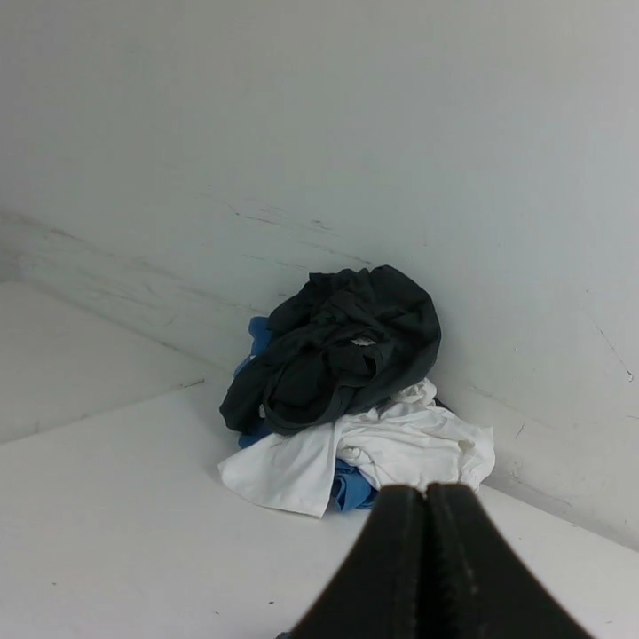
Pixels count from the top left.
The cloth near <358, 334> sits 92.0 cm from the camera.
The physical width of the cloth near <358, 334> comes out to 26.8 cm.
